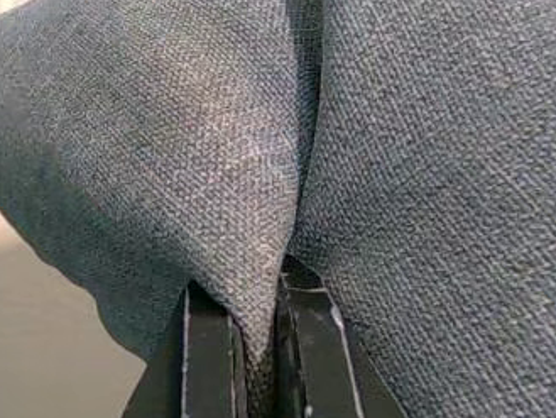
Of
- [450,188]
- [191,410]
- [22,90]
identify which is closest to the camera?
[191,410]

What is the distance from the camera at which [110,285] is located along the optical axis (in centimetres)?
11.5

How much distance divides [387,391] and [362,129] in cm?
3.8

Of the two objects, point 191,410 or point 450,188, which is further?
point 450,188

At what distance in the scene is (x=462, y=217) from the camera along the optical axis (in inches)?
3.59

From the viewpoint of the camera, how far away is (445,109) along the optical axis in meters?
0.098

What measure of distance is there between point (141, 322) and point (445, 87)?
6.0 cm

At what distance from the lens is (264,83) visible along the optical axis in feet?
0.347

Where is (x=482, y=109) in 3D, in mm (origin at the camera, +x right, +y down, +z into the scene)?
(27, -13, 96)

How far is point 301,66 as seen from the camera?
10.9 centimetres

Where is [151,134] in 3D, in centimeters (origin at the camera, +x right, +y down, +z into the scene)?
(-1.9, -1.1, 10.3)

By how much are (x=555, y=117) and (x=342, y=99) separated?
28mm

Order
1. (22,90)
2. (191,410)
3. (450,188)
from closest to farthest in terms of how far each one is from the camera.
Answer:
1. (191,410)
2. (450,188)
3. (22,90)

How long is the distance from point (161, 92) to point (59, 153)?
2.3cm

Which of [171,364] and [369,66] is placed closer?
[171,364]

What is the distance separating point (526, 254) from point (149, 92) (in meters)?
0.058

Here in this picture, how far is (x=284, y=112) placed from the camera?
0.105 m

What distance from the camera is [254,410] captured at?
87mm

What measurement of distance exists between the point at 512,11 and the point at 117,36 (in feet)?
0.204

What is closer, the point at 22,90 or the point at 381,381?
the point at 381,381

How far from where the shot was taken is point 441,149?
96mm

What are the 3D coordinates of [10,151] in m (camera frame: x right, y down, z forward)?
(-0.051, -0.011, 0.127)

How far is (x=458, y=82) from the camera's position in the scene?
98mm
